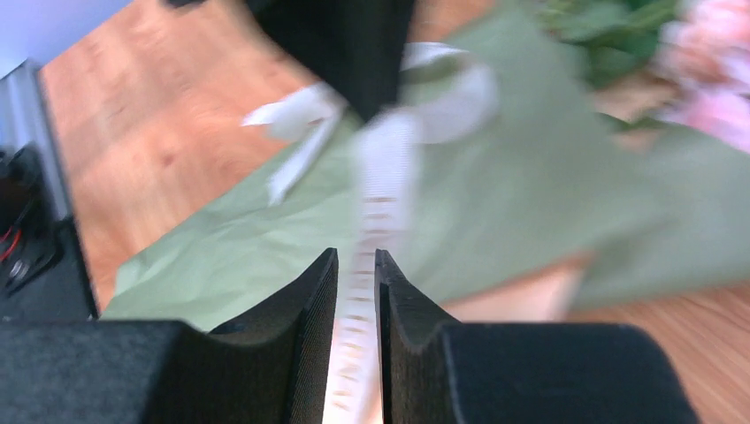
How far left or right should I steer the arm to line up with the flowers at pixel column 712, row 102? Looks like 0.186 m right.
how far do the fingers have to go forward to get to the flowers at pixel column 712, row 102 Roughly 0.092 m.
